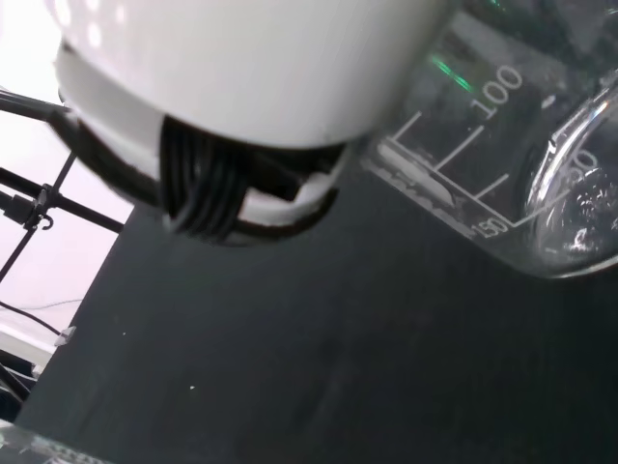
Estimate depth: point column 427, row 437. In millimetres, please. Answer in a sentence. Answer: Point column 427, row 437 sits 145 mm from the camera.
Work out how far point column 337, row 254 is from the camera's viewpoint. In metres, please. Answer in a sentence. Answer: Point column 337, row 254 appears at a camera distance of 0.230 m.
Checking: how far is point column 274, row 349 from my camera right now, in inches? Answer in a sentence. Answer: Looking through the camera, point column 274, row 349 is about 9.0 in away.
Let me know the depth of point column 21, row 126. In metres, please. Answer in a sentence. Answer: The distance from the camera to point column 21, row 126 is 1.513 m.
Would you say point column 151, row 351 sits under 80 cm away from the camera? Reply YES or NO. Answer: YES
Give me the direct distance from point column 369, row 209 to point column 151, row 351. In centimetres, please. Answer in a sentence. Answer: distance from point column 369, row 209 to point column 151, row 351 is roughly 18.3 cm
